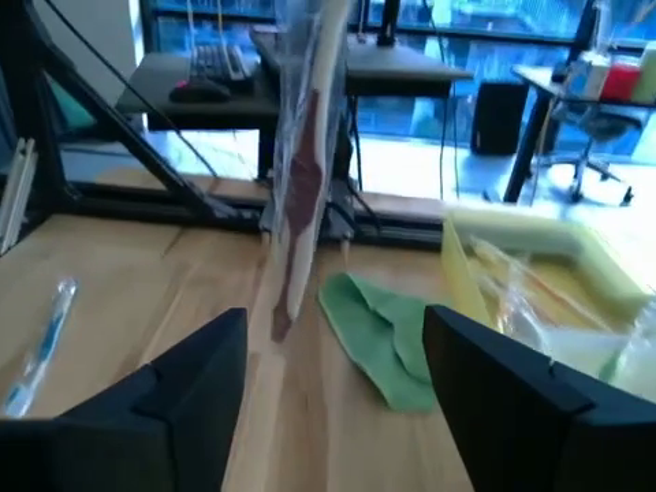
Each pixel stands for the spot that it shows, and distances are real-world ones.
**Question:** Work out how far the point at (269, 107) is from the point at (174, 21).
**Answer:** 290.3 cm

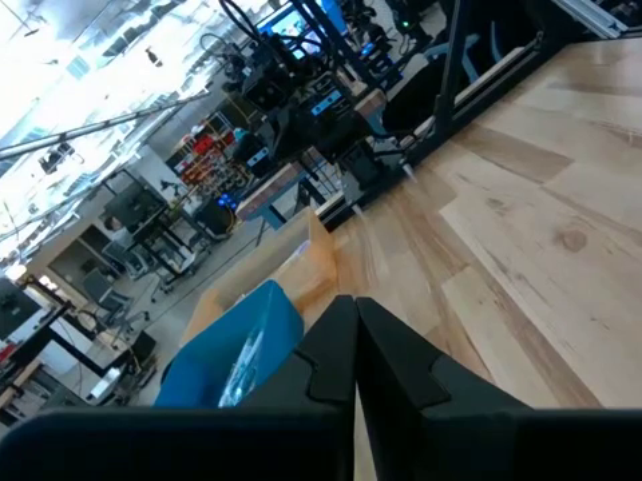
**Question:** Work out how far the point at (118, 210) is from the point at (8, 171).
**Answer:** 109.8 cm

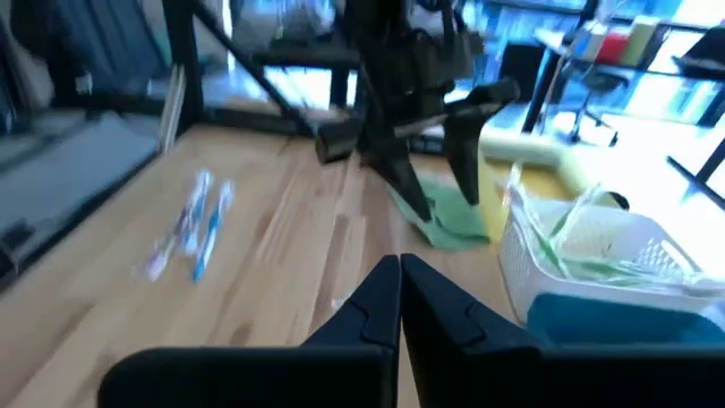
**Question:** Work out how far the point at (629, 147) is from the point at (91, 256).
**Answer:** 374.6 cm

